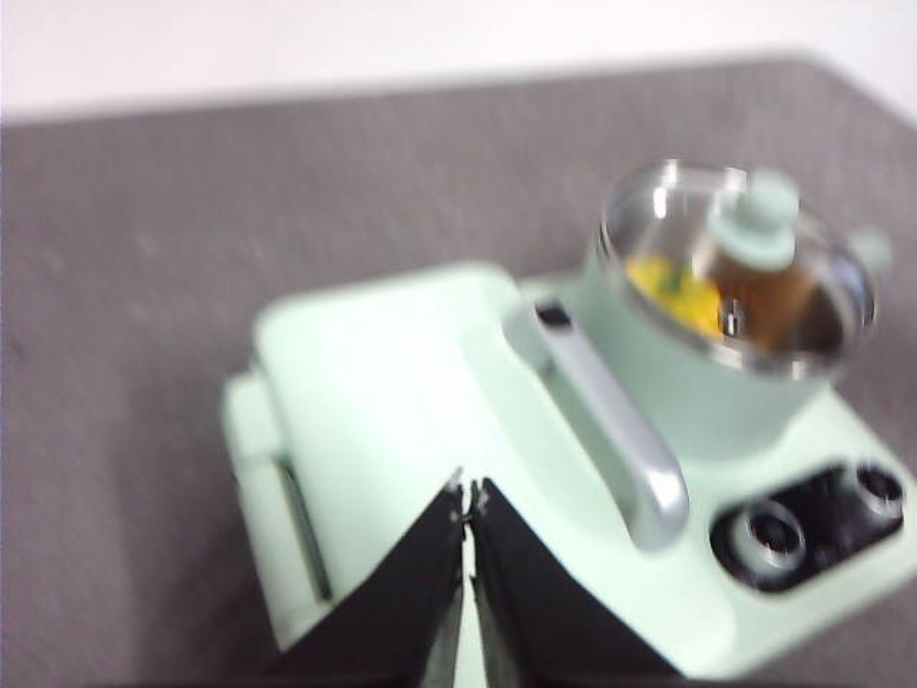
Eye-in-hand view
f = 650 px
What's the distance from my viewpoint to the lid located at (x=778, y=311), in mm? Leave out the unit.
398
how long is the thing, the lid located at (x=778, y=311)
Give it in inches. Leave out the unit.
6.0
